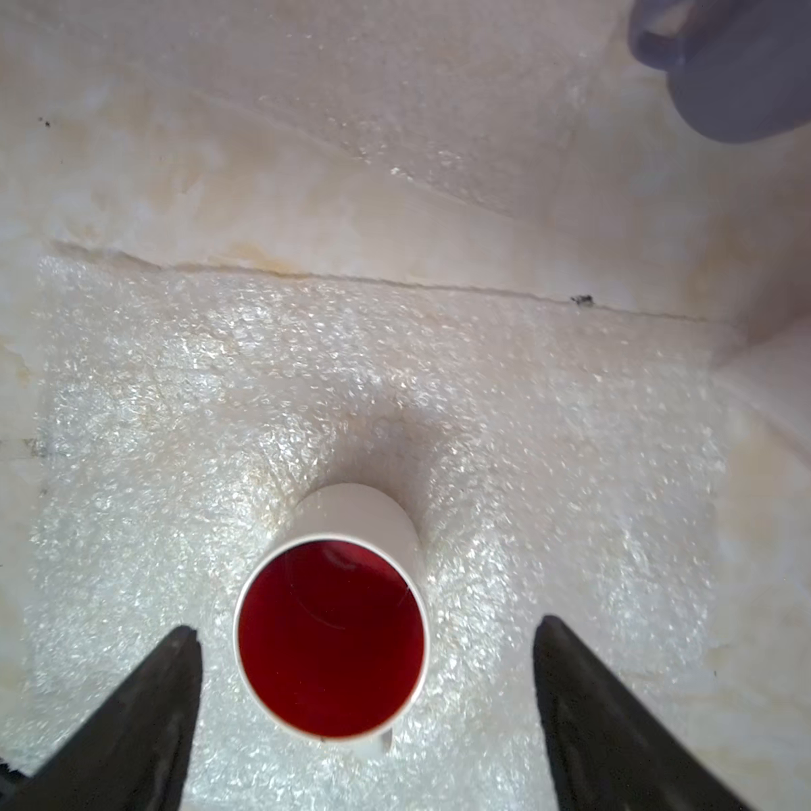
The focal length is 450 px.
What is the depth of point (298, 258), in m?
0.261
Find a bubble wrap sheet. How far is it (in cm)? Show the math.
Position in the image: (534, 420)
Edge pixels: (39, 520), (710, 585)
Size in pixels = √((710 − 39)² + (585 − 520)²) = 674 px
Actual size ≈ 39.5 cm
Depth = focal length × actual size / size in pixels = 450 × 39.5 / 674 = 26.4 cm
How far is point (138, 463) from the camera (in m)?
0.274
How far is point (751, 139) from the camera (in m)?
0.233
